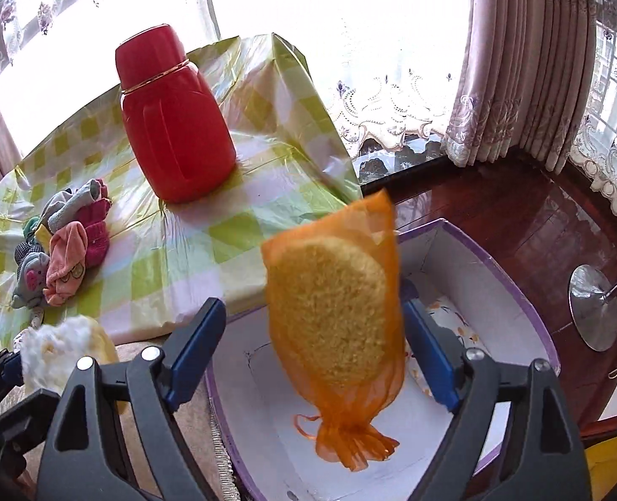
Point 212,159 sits 11.6 inches from the camera.
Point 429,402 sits 10.0 inches from the camera.
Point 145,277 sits 10.0 inches from the camera.
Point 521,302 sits 8.2 inches from the camera.
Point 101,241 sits 11.0 inches from the camera.
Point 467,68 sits 27.5 inches from the camera.
